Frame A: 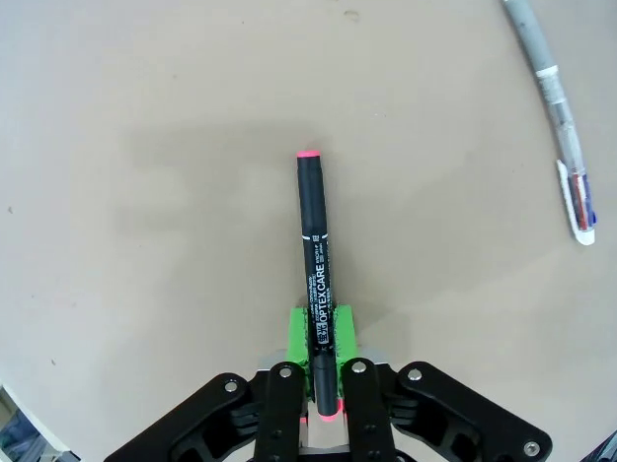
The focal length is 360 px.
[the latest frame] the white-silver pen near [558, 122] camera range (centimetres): 13
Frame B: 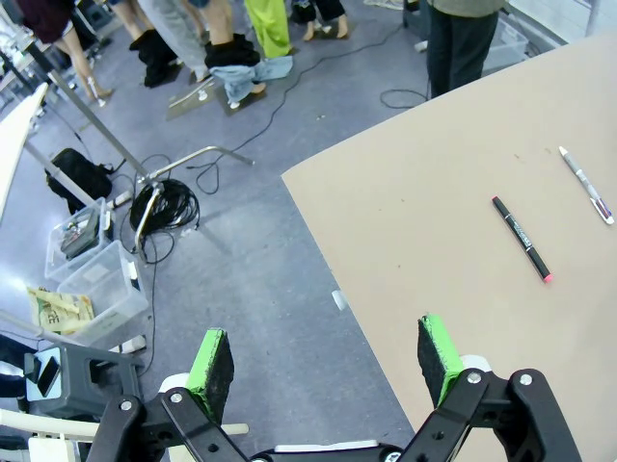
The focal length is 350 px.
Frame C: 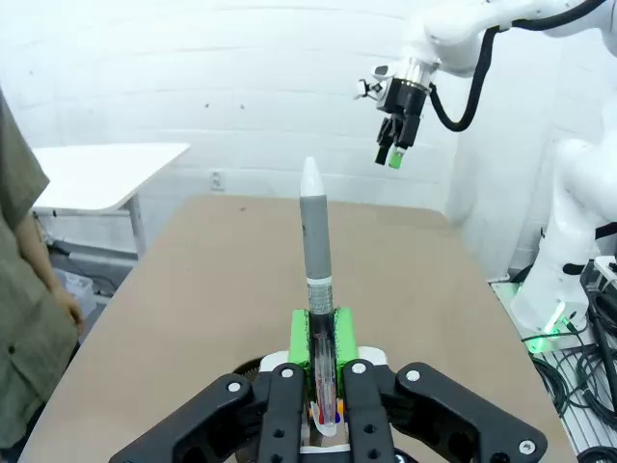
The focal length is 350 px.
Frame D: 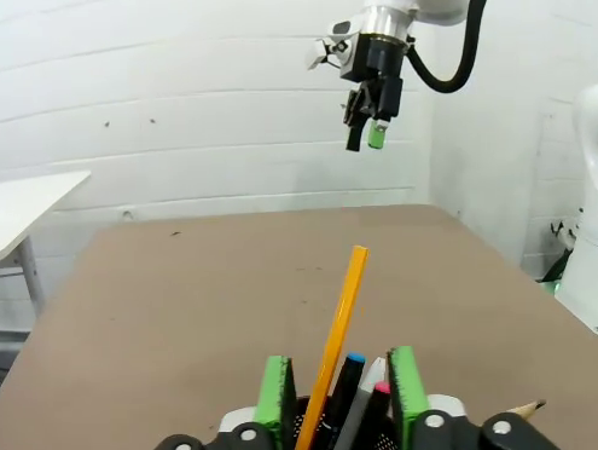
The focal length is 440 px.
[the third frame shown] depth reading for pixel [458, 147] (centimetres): 158
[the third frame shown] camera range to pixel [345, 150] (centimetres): 167
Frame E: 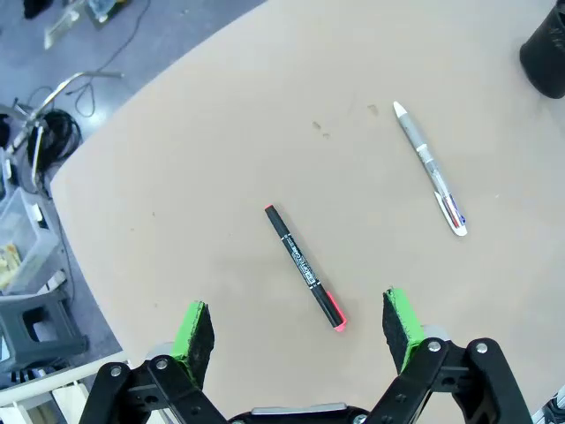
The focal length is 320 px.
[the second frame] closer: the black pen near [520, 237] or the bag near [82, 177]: black pen
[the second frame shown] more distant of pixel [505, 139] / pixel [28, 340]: pixel [28, 340]
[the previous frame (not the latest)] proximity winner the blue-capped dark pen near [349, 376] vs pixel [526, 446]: pixel [526, 446]
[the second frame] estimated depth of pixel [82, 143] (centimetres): 254
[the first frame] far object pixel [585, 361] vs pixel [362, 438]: pixel [585, 361]
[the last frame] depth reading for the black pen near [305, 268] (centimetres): 28
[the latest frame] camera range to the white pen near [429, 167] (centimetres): 27
